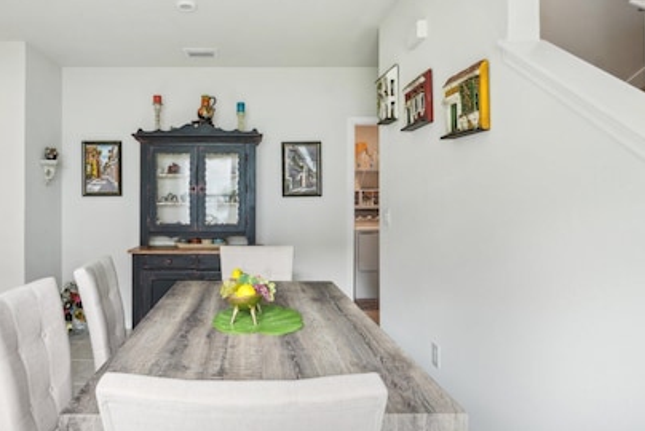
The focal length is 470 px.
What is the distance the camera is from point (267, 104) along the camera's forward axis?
4462 millimetres

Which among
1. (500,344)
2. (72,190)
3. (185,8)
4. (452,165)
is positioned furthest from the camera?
(72,190)

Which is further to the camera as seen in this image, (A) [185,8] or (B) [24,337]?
(A) [185,8]

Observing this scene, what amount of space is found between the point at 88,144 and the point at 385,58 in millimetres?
2809

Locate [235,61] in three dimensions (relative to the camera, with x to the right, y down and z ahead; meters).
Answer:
(-0.82, -1.43, 4.21)

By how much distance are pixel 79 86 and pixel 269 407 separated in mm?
4425

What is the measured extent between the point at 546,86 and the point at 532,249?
54 centimetres

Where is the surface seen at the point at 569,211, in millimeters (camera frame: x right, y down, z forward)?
(716, -15, 1524)

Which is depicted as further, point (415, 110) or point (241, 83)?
point (241, 83)

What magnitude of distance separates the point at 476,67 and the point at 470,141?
0.31 m

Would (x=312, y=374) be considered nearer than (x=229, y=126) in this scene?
Yes

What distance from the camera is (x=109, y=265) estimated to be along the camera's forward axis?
2.11 metres

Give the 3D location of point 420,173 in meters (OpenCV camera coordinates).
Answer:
(0.53, -0.24, 2.75)

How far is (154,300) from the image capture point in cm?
374

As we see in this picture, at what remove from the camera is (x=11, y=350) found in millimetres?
1163

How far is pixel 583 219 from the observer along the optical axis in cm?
146

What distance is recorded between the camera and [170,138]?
3972mm

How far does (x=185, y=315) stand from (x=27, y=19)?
2636 mm

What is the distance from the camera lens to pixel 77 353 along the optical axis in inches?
134

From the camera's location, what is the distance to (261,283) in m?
1.78

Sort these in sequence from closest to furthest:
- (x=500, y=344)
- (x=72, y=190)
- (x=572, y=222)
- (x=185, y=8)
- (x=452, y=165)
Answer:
(x=572, y=222), (x=500, y=344), (x=452, y=165), (x=185, y=8), (x=72, y=190)

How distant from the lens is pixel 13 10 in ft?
9.24

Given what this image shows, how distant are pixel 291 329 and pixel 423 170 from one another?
141cm
